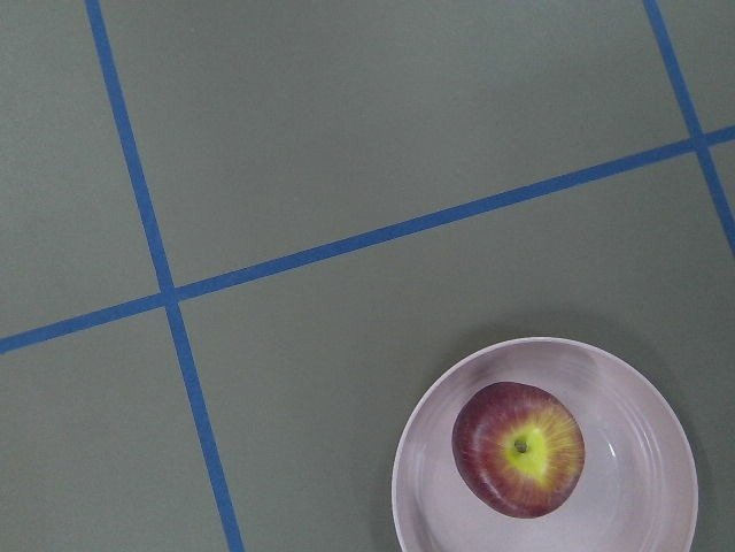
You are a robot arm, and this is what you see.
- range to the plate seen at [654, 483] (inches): 14
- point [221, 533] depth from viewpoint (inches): 15
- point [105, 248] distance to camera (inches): 15
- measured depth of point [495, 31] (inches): 16
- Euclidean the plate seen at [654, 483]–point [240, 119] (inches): 15
